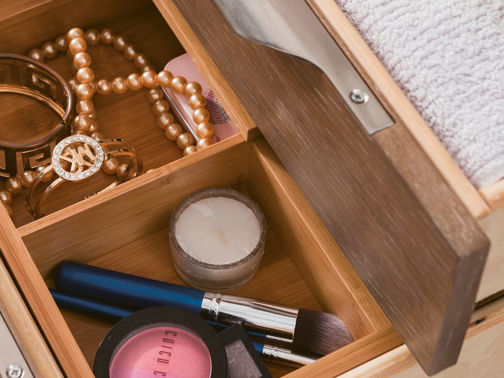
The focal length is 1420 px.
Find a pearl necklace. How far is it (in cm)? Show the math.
Location: (118, 86)
Edge pixels: (30, 57), (201, 93)
Size in pixels = sqrt((201 - 30)**2 + (93 - 57)**2) = 175 px
True size ~ 11.1 cm
Depth = focal length * true size / size in pixels = 1420 * 11.1 / 175 = 90.1 cm
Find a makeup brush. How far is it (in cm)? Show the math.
Location: (207, 307)
Edge pixels: (55, 271), (351, 337)
Size in pixels = sqrt((351 - 55)**2 + (337 - 271)**2) = 303 px
True size ~ 16.9 cm
Depth = focal length * true size / size in pixels = 1420 * 16.9 / 303 = 79.2 cm
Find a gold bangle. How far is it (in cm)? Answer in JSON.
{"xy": [12, 83], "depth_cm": 90.6}
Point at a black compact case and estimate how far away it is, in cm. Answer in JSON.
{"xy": [158, 369], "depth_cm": 76.2}
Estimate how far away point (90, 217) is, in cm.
79.6
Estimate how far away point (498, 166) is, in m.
0.681
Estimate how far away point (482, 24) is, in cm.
72.1
